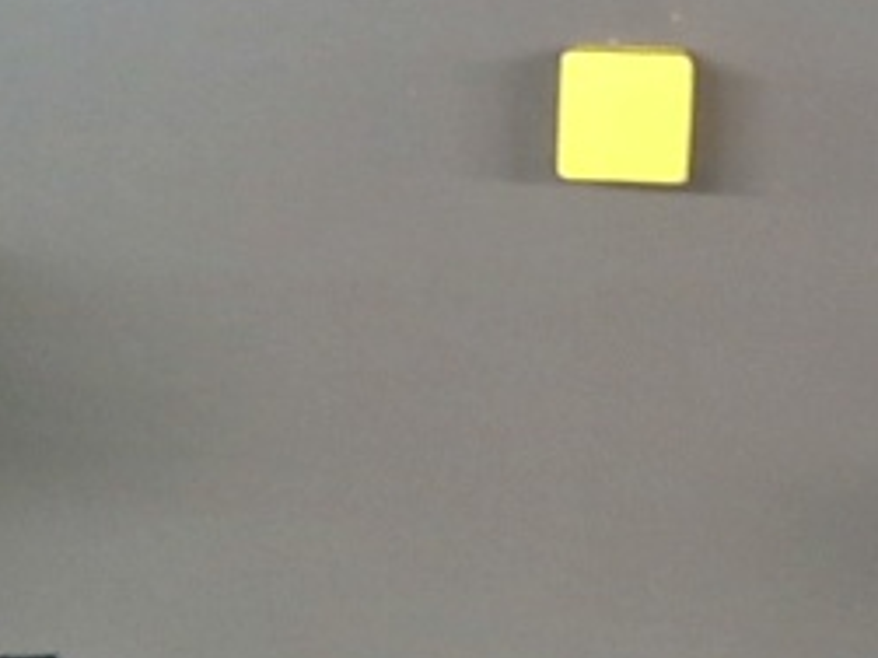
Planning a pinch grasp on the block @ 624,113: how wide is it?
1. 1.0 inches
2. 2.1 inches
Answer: 2.
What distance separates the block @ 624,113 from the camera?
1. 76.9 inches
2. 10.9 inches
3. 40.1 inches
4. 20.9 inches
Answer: 4.
